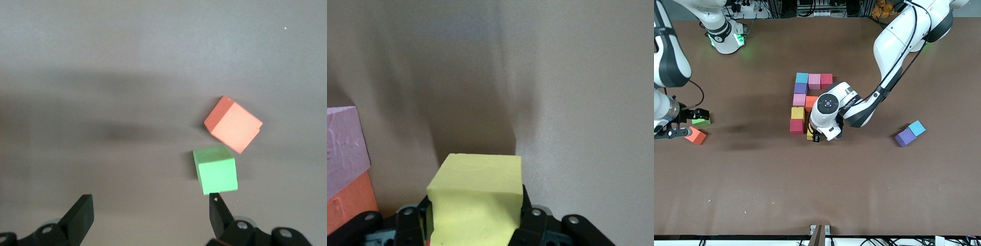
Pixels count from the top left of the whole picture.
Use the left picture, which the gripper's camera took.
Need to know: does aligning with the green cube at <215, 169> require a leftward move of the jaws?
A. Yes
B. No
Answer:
B
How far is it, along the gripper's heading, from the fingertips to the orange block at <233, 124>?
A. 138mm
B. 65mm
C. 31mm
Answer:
A
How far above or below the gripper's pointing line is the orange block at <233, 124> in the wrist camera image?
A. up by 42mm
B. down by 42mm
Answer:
A
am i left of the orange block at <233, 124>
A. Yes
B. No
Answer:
A
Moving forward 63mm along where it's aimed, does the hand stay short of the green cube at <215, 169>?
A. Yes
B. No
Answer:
A
